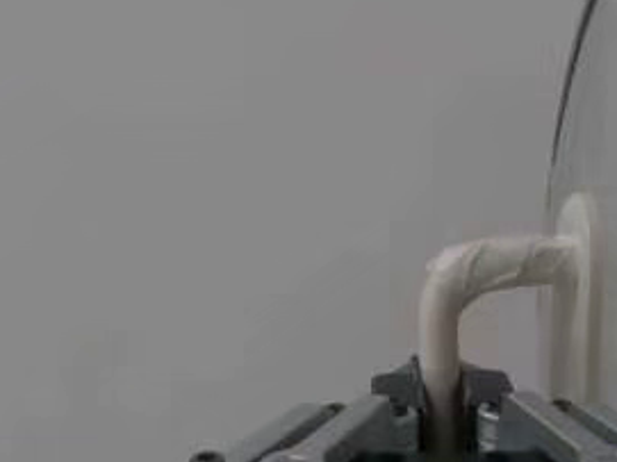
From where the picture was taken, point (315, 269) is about fifty-nine centimetres away.
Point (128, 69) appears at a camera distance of fifty-nine centimetres.
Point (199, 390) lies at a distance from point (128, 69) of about twenty-six centimetres.
